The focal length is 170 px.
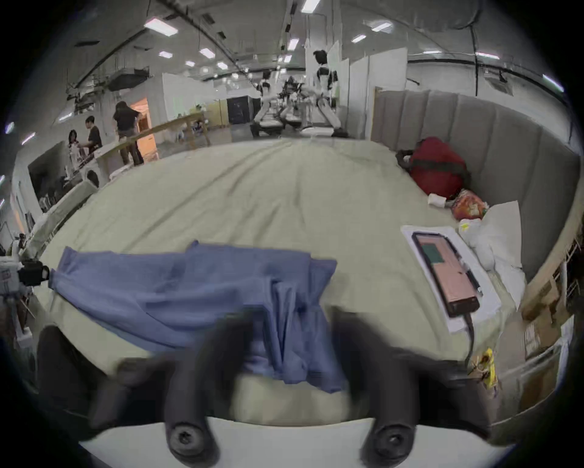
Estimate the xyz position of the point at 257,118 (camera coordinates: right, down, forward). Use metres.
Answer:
(-0.751, -2.509, 3.160)

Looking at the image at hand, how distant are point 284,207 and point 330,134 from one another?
2.239m

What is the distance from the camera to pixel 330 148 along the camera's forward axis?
714mm

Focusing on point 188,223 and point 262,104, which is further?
point 262,104

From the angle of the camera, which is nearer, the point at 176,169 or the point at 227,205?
the point at 227,205

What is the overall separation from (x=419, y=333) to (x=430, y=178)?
17.35 inches

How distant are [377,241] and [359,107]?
3.613 metres

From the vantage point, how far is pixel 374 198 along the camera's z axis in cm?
36.4

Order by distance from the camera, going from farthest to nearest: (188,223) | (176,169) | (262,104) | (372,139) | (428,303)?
(262,104), (372,139), (176,169), (188,223), (428,303)

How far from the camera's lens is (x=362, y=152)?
2.223 feet

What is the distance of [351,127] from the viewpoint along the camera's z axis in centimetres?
314.9

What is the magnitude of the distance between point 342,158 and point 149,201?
0.681 m

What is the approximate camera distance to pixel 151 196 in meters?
0.424

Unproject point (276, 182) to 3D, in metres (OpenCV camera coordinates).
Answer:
(-0.041, -0.135, 0.432)

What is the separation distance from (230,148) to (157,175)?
399 mm

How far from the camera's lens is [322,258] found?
0.781 feet

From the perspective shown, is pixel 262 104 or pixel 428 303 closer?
pixel 428 303

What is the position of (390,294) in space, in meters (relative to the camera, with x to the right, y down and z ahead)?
(0.125, 0.076, 0.187)

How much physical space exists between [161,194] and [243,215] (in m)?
0.349

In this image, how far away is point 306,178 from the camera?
445 mm

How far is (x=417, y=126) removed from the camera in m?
0.499

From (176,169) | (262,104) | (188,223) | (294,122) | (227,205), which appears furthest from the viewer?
(294,122)

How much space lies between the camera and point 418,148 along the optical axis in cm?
44.3
